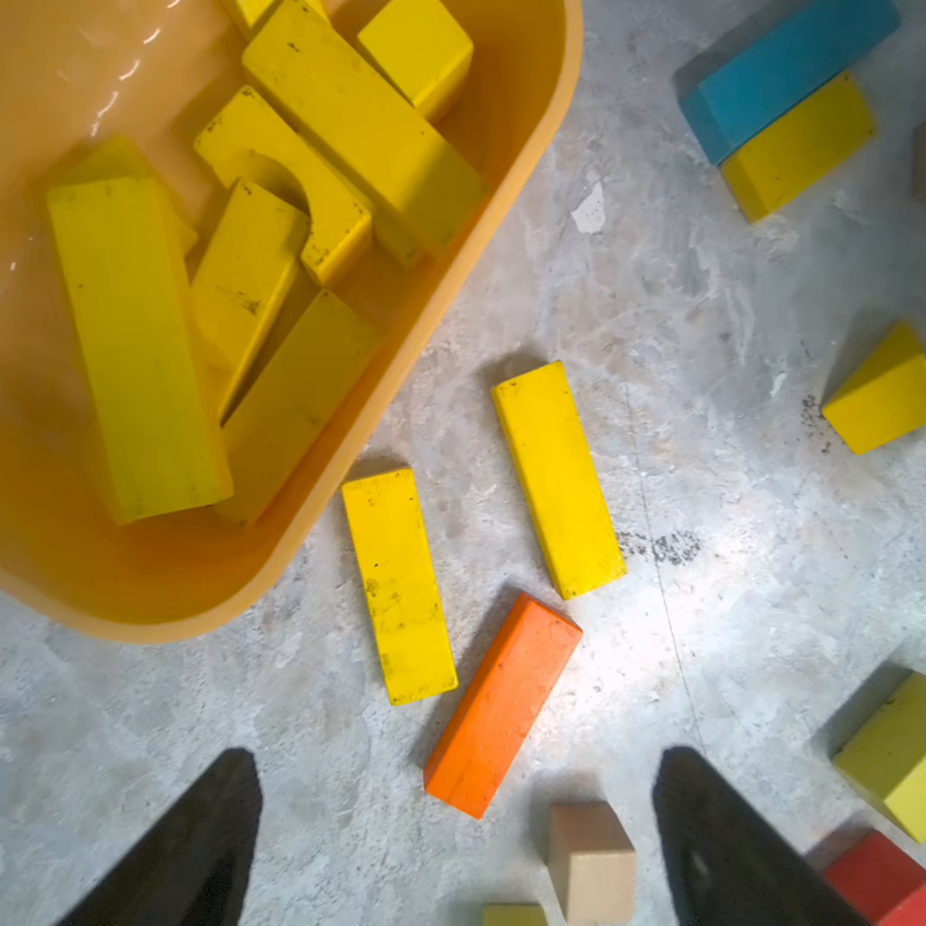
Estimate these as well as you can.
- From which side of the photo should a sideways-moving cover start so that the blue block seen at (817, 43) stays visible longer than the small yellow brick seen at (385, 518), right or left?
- Left.
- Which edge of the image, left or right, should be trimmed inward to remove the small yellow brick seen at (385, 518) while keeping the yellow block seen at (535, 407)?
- Left.
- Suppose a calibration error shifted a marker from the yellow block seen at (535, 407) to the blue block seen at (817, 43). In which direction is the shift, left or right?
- Right.
